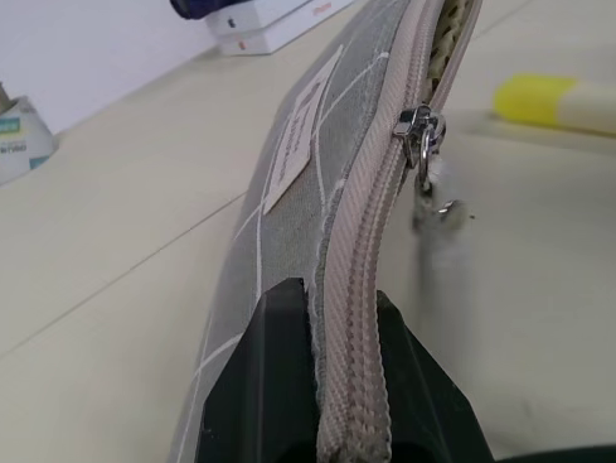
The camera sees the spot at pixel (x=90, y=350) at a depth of 209 millimeters.
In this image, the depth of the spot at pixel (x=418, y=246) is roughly 195 millimeters.
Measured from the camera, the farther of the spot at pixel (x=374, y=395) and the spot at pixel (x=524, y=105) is the spot at pixel (x=524, y=105).
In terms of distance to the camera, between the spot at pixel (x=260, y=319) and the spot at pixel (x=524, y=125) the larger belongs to the spot at pixel (x=524, y=125).
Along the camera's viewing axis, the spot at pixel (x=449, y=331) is 157 millimeters out.
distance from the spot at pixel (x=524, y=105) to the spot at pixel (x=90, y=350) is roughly 234 millimeters
